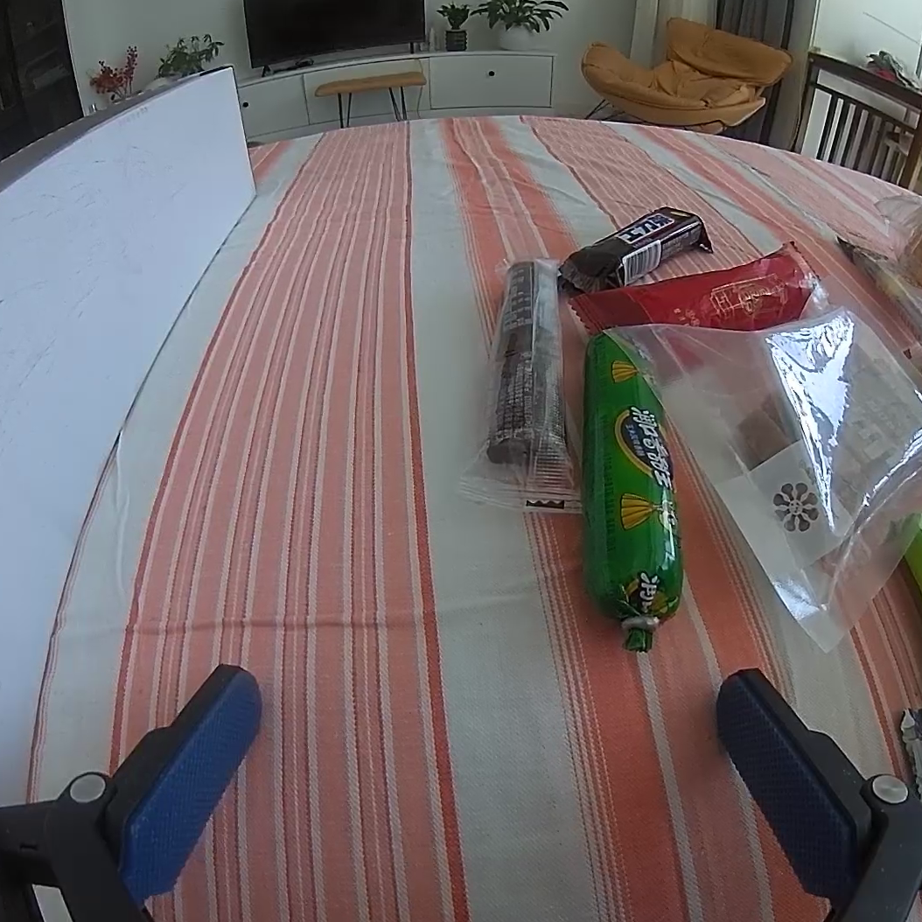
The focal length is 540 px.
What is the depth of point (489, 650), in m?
0.117
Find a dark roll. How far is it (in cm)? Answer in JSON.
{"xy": [527, 372], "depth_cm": 15.1}
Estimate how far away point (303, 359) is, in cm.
17.8
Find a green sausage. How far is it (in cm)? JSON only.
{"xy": [632, 485], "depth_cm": 12.0}
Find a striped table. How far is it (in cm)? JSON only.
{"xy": [339, 407], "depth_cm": 16.2}
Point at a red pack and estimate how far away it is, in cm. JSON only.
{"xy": [707, 302], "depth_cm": 17.0}
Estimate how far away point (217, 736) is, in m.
0.085
